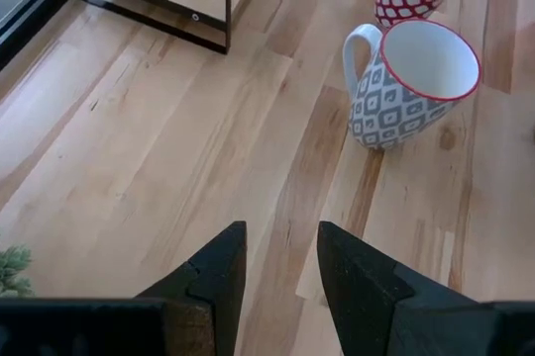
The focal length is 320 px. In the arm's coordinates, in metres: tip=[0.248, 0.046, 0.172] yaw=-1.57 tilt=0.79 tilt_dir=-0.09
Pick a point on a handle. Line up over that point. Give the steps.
Handle: pixel (367, 31)
Spot straight below the gripper: (251, 292)
Gap right in the image ~ 0.092 m
Gap up in the image ~ 0.206 m
Image right, in the arm's axes = (cos(yaw), sin(yaw)) = (cos(-1.57), sin(-1.57)) = (0.001, -1.000)
Image up, in the arm's axes = (-sin(yaw), cos(yaw)) = (1.000, 0.001)
Move = gap right * image right + gap up * image up = 0.092 * (0.001, -1.000) + 0.206 * (1.000, 0.001) = (0.206, -0.092) m
New position = tip + move = (0.248, 0.046) + (0.206, -0.092) = (0.454, -0.046) m
Length of the move = sqrt(0.206**2 + (-0.092)**2) = 0.226 m
Already lined up (within 0.02 m)? 0.226 >= 0.02, so no
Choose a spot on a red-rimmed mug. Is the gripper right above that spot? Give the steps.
Red-rimmed mug: pixel (421, 74)
Spot straight below the gripper: (251, 292)
Gap right in the image ~ 0.152 m
Gap up in the image ~ 0.186 m
Image right, in the arm's axes = (cos(yaw), sin(yaw)) = (cos(-1.57), sin(-1.57)) = (0.001, -1.000)
Image up, in the arm's axes = (-sin(yaw), cos(yaw)) = (1.000, 0.001)
Move = gap right * image right + gap up * image up = 0.152 * (0.001, -1.000) + 0.186 * (1.000, 0.001) = (0.186, -0.152) m
New position = tip + move = (0.248, 0.046) + (0.186, -0.152) = (0.434, -0.106) m
Length of the move = sqrt(0.186**2 + (-0.152)**2) = 0.240 m
Lined up (within 0.02 m)? 0.240 >= 0.02, so no
